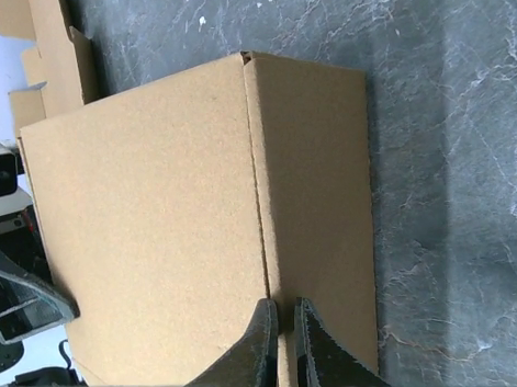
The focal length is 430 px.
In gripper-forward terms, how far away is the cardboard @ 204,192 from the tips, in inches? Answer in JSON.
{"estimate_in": 1.5}
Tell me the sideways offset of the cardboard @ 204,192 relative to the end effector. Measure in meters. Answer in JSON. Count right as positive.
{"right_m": -0.030}
